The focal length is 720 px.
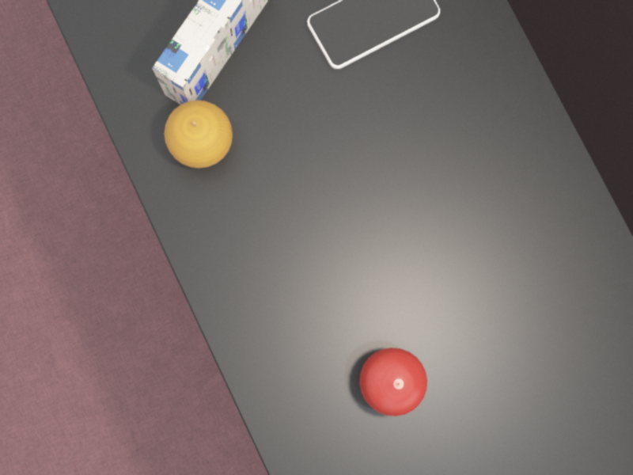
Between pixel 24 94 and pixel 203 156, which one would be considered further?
pixel 24 94

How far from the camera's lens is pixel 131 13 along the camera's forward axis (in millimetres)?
869

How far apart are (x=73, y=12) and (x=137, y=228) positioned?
82.9 cm

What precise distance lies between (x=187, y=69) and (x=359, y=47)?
0.725ft

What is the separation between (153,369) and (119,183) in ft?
1.42

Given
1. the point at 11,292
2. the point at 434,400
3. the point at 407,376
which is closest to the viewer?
the point at 407,376

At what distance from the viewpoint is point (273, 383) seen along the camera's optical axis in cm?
82.5

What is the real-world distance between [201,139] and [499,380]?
43.9 cm

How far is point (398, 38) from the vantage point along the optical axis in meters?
0.88

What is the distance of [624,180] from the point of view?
4.183ft

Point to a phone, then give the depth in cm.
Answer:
[366, 26], 87.5 cm

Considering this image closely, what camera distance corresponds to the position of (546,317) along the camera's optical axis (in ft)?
2.79

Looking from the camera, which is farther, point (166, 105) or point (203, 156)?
point (166, 105)

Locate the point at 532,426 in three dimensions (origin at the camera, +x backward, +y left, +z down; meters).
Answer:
(-0.835, -0.250, 0.219)

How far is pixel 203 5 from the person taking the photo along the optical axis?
0.78 meters

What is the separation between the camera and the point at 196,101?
0.80 m

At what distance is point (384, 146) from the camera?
866 mm

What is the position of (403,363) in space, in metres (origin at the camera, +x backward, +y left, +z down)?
(-0.773, -0.094, 0.136)
